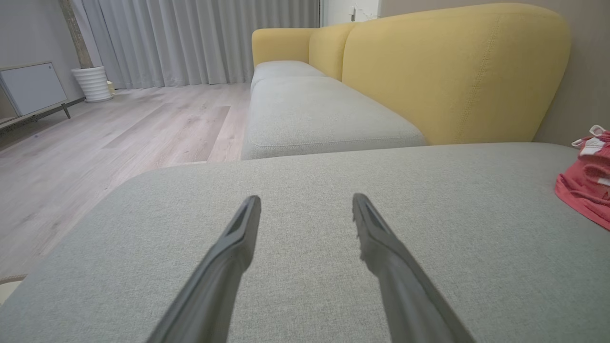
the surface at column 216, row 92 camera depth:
9.5 feet
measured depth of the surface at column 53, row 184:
3.6 feet
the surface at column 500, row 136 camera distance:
2.2 feet
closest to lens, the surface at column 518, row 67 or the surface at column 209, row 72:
the surface at column 518, row 67
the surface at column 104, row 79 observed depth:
8.6 feet
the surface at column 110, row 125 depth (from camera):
6.1 feet
